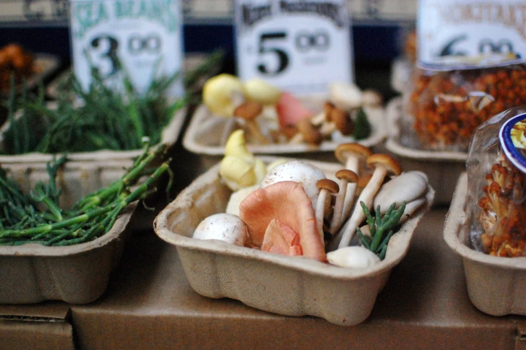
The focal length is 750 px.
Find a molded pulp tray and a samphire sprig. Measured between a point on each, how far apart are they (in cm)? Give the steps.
Molded pulp tray: at (270, 268), depth ≈ 53.7 cm
Samphire sprig: at (380, 228), depth ≈ 55.5 cm
Difference in the image plane ≈ 8.7 cm
Depth difference = 55.5 - 53.7 = 1.8 cm
Total distance = sqrt(difference in the image plane^2 + depth difference^2) = sqrt(8.7^2 + 1.8^2) = 8.9 cm
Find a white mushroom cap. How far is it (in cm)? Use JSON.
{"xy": [297, 176], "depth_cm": 59.1}
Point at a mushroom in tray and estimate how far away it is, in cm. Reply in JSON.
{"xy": [367, 195], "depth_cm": 59.7}
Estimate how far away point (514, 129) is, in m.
0.550
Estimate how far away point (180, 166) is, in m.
0.790
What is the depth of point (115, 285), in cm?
61.3
